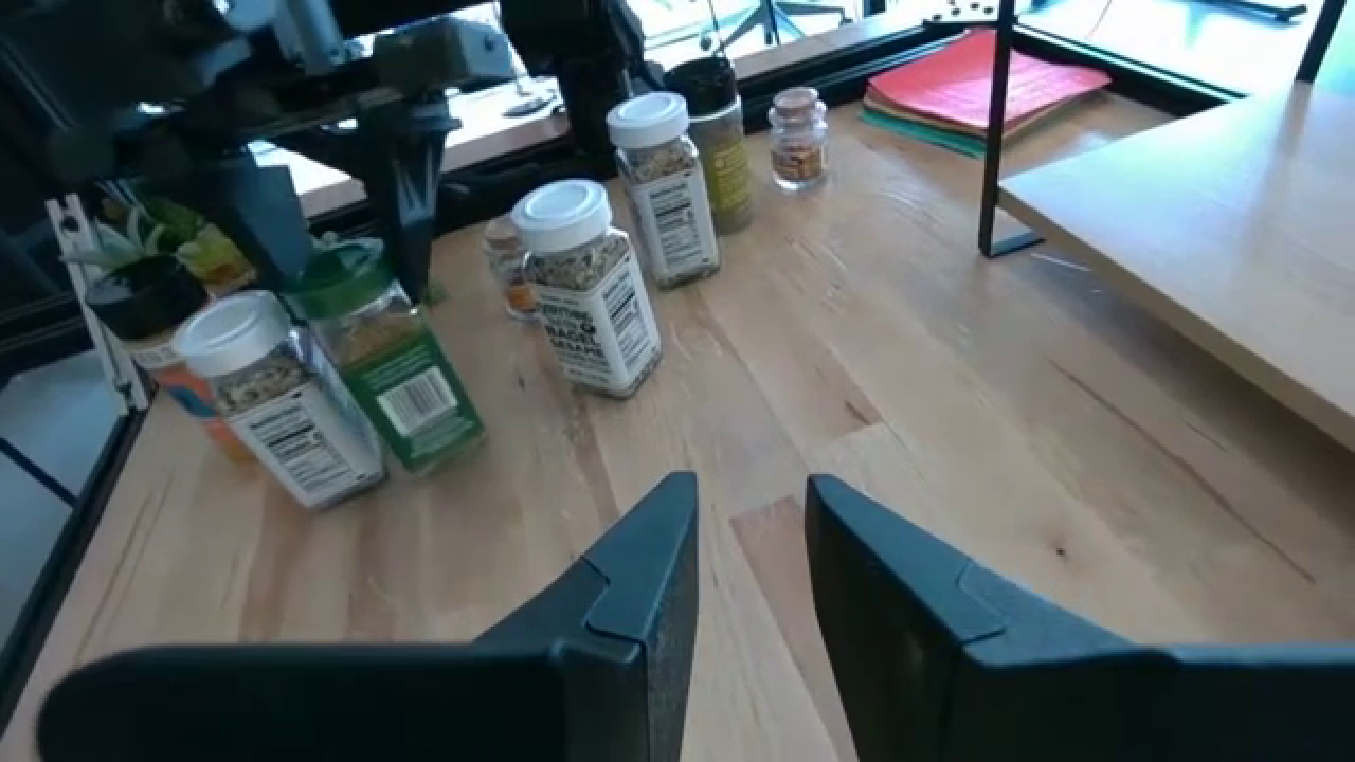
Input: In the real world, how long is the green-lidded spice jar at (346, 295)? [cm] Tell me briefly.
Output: It comes to about 10.7 centimetres.
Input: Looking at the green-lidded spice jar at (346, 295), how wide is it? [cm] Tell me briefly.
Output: The green-lidded spice jar at (346, 295): about 4.2 centimetres.
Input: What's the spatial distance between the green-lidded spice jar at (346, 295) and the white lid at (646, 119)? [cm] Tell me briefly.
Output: 18.3 centimetres
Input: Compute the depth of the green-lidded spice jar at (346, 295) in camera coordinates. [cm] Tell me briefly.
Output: Depth: 27.4 centimetres.
